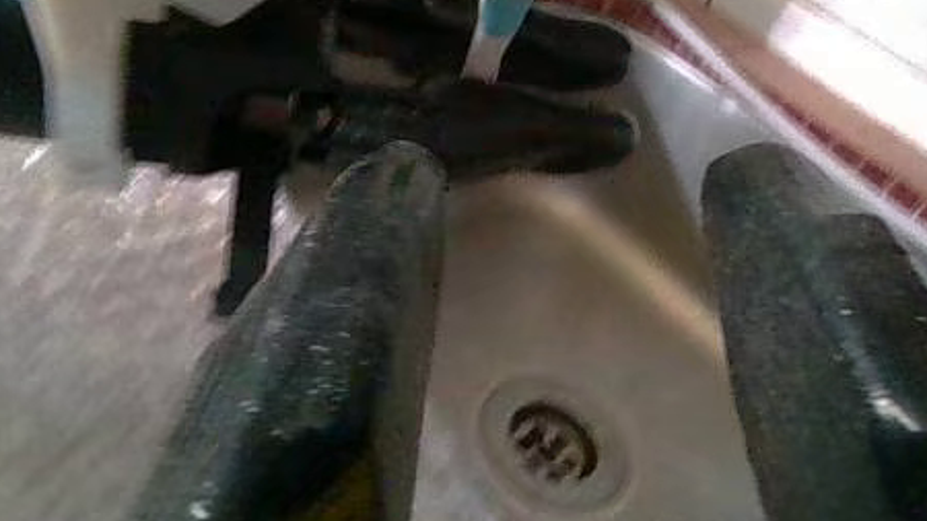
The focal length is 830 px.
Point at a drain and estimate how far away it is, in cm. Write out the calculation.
Pixel: (553, 447)
Endpoints: (482, 410), (623, 481)
Size in pixels = sqrt((623 - 482)**2 + (481 - 410)**2) = 158 px
Actual size ~ 8.0 cm
Distance from the camera = focal length * actual size / size in pixels = 830 * 8.0 / 158 = 42.0 cm
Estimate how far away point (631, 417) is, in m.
0.450
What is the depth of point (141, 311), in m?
0.206
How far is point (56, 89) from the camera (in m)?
0.131
